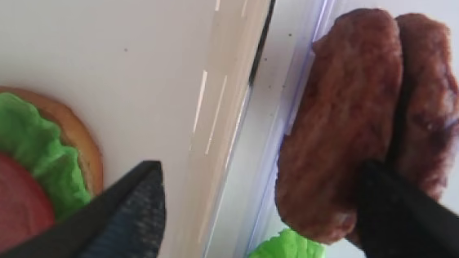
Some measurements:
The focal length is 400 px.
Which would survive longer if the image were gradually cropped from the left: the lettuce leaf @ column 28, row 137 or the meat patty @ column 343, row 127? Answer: The meat patty.
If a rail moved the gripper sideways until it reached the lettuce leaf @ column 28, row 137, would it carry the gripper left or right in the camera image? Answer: Left.
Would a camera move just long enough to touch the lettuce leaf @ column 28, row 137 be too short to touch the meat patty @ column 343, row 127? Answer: No.
